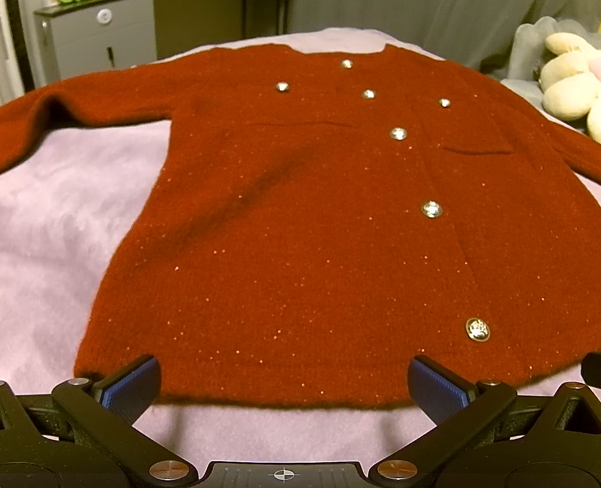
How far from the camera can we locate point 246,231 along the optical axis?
0.916ft

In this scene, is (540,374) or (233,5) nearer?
(540,374)

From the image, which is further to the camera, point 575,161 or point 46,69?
point 46,69

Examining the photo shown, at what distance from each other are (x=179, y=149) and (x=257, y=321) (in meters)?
0.195

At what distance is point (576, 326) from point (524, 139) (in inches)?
11.76

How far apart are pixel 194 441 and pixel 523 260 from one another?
29.2 centimetres

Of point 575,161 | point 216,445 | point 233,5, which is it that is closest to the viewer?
point 216,445

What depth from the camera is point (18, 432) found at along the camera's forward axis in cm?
5.7

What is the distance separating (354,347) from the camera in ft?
0.742

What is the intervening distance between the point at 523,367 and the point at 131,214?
0.311m

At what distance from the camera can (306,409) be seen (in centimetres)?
19.9

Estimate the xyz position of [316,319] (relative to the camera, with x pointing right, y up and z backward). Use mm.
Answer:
(10, -46, -236)

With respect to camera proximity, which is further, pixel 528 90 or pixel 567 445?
pixel 528 90

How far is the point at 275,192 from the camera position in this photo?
0.313 meters

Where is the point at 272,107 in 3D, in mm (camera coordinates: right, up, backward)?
(-30, 155, -419)

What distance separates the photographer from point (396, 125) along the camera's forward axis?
0.424 meters

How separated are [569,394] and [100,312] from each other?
0.785ft

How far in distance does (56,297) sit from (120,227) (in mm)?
74

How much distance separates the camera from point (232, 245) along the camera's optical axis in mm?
269

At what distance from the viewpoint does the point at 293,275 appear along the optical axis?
0.846 ft

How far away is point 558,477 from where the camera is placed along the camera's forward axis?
0.159ft

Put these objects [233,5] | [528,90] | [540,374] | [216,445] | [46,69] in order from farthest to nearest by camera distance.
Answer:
[233,5]
[46,69]
[528,90]
[540,374]
[216,445]

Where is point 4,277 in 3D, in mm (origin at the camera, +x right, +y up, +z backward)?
(-221, -21, -228)
